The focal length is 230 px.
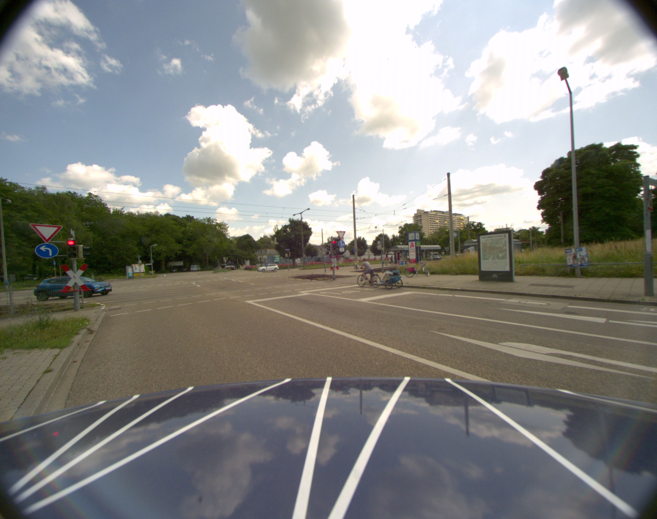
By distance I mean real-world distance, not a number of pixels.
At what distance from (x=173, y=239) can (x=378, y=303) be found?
75380mm

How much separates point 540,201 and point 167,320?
210ft

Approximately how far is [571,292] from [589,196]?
48.5m

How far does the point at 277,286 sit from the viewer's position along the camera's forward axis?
1700 cm

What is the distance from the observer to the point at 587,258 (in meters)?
12.8

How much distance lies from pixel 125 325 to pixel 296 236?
46.0m

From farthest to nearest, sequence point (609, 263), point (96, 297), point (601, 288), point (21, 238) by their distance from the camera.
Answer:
point (21, 238) → point (96, 297) → point (609, 263) → point (601, 288)

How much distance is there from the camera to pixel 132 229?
197 feet

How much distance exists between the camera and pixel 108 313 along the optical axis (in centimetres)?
1002

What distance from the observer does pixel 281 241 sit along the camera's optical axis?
54.0 meters

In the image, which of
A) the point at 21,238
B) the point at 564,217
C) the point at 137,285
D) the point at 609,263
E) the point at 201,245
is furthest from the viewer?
the point at 201,245

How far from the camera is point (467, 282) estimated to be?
1215 cm

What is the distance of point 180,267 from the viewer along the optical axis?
7064cm

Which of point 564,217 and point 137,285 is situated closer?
point 137,285

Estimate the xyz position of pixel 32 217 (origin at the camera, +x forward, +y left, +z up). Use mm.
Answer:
(34546, 44503, 6727)

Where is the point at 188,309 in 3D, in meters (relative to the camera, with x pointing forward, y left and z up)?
(9.51, 5.83, -1.96)

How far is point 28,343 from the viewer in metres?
5.22

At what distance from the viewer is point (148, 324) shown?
7.31 metres

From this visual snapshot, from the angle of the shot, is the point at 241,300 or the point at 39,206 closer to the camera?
the point at 241,300

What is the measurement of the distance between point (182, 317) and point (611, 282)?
55.2 ft

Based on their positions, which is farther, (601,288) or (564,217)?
(564,217)

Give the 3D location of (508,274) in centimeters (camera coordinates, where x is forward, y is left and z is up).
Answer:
(1043, -810, -56)

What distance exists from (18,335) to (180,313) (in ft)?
12.2
